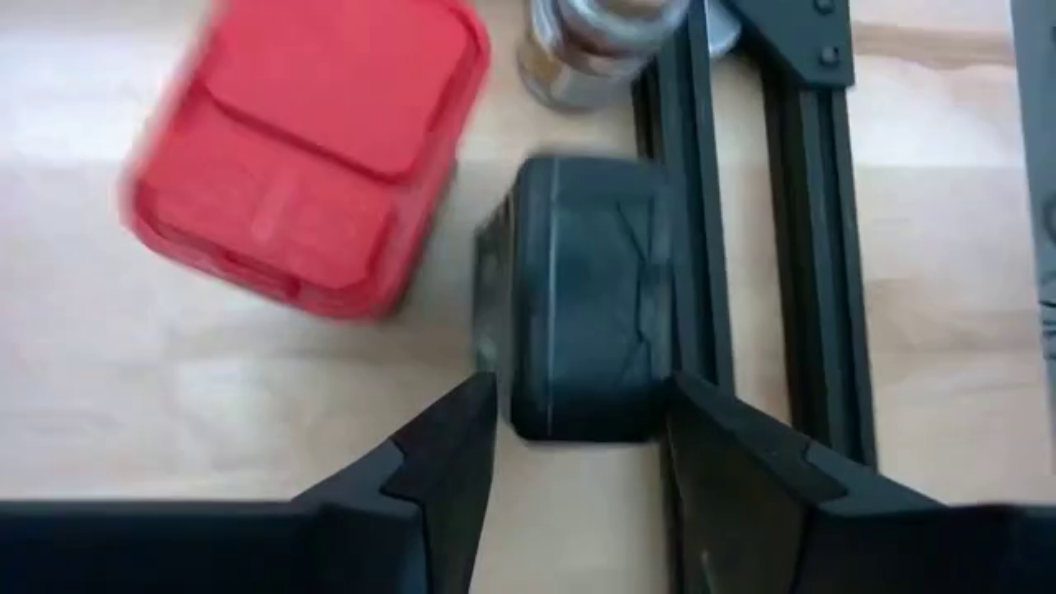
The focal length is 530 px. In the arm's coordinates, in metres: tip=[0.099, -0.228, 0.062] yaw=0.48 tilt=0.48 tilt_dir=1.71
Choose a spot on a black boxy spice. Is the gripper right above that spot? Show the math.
Black boxy spice: pixel (586, 297)
Spot straight below the gripper: (580, 388)
Gap right in the image ~ -0.002 m
Gap up in the image ~ 0.017 m
Image right, in the arm's axes = (cos(yaw), sin(yaw)) = (cos(0.48), sin(0.48)) = (0.887, 0.462)
Image up, in the arm's axes = (-sin(yaw), cos(yaw)) = (-0.462, 0.887)
Move = gap right * image right + gap up * image up = -0.002 * (0.887, 0.462) + 0.017 * (-0.462, 0.887) = (-0.010, 0.014) m
Target = tip + move = (0.099, -0.228) + (-0.010, 0.014) = (0.089, -0.214) m
Distance to move = sqrt((-0.010)**2 + 0.014**2) = 0.017 m
Lined up (within 0.02 m)? 0.017 < 0.02, so yes
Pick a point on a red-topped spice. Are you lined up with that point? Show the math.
Red-topped spice: pixel (306, 157)
Spot straight below the gripper: (580, 388)
Gap right in the image ~ -0.053 m
Gap up in the image ~ 0.041 m
Image right, in the arm's axes = (cos(yaw), sin(yaw)) = (cos(0.48), sin(0.48)) = (0.887, 0.462)
Image up, in the arm's axes = (-sin(yaw), cos(yaw)) = (-0.462, 0.887)
Move = gap right * image right + gap up * image up = -0.053 * (0.887, 0.462) + 0.041 * (-0.462, 0.887) = (-0.066, 0.012) m
Target = tip + move = (0.099, -0.228) + (-0.066, 0.012) = (0.033, -0.216) m
Distance to move = sqrt((-0.066)**2 + 0.012**2) = 0.067 m
Lined up (within 0.02 m)? 0.067 >= 0.02, so no
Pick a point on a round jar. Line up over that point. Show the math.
Round jar: pixel (603, 51)
Spot straight below the gripper: (580, 388)
Gap right in the image ~ 0.014 m
Gap up in the image ~ 0.091 m
Image right, in the arm's axes = (cos(yaw), sin(yaw)) = (cos(0.48), sin(0.48)) = (0.887, 0.462)
Image up, in the arm's axes = (-sin(yaw), cos(yaw)) = (-0.462, 0.887)
Move = gap right * image right + gap up * image up = 0.014 * (0.887, 0.462) + 0.091 * (-0.462, 0.887) = (-0.030, 0.087) m
Target = tip + move = (0.099, -0.228) + (-0.030, 0.087) = (0.069, -0.141) m
Distance to move = sqrt((-0.030)**2 + 0.087**2) = 0.092 m
Lined up already (within 0.02 m)? 0.092 >= 0.02, so no
